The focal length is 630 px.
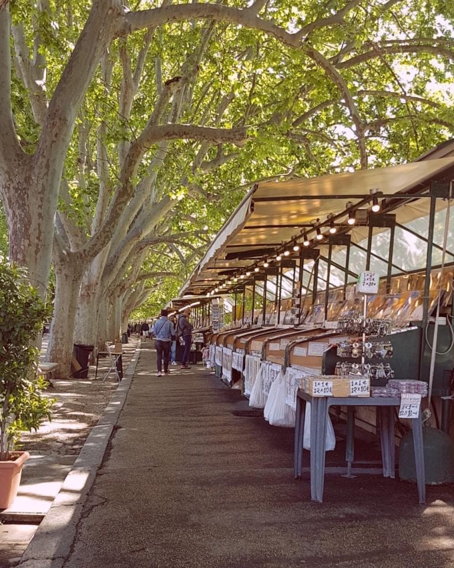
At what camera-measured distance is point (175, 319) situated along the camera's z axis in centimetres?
2911

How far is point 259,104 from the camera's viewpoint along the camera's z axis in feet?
48.9

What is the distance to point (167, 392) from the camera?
1404cm

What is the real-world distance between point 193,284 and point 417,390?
13.0 metres

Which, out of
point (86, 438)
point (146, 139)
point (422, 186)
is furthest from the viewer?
point (146, 139)

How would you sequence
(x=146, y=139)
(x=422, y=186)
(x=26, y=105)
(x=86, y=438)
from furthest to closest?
(x=26, y=105) → (x=146, y=139) → (x=86, y=438) → (x=422, y=186)

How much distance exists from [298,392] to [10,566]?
2.85 meters

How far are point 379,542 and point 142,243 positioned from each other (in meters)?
24.4

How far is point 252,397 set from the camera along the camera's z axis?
8.82 m

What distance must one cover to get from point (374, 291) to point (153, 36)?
12.1m

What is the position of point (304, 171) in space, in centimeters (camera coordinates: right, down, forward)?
(228, -330, 1841)

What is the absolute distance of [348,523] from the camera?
4.66 meters

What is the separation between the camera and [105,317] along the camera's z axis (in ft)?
89.2

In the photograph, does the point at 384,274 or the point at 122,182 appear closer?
the point at 384,274

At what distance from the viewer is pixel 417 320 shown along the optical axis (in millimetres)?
6051

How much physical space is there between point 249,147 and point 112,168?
3.63m

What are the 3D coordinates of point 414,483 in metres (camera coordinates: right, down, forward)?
(1.72, 1.83, 5.77)

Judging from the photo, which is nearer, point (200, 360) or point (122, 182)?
point (122, 182)

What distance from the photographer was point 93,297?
1986cm

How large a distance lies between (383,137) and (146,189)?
7.03 m

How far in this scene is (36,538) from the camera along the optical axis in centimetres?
440

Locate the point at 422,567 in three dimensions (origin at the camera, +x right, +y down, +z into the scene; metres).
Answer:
(1.20, 1.74, 3.85)

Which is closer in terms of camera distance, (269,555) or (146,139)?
(269,555)
